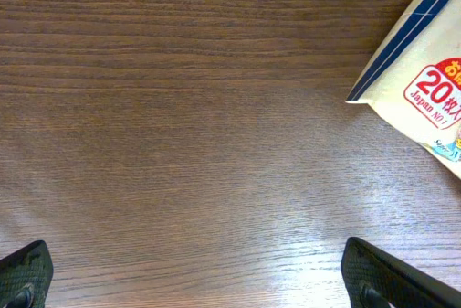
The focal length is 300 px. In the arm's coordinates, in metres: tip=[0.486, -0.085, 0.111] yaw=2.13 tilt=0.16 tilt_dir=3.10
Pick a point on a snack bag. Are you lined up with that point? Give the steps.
Snack bag: at (424, 80)
Where the gripper would land: (182, 145)
Gap right in the picture ≈ 0.137 m
Gap up in the picture ≈ 0.049 m
Picture right, in the arm's axes = (cos(yaw), sin(yaw)) = (cos(2.13), sin(2.13)) = (-0.531, 0.848)
Picture up, in the arm's axes = (-sin(yaw), cos(yaw)) = (-0.848, -0.531)
Move = gap right × picture right + gap up × picture up = 0.137 × (-0.531, 0.848) + 0.049 × (-0.848, -0.531) = (-0.114, 0.090) m
New position = tip + move = (0.486, -0.085) + (-0.114, 0.090) = (0.372, 0.005) m
Distance to move = √((-0.114)² + 0.090²) = 0.145 m
Lined up (within 0.02 m)? 0.145 ≥ 0.02, so no
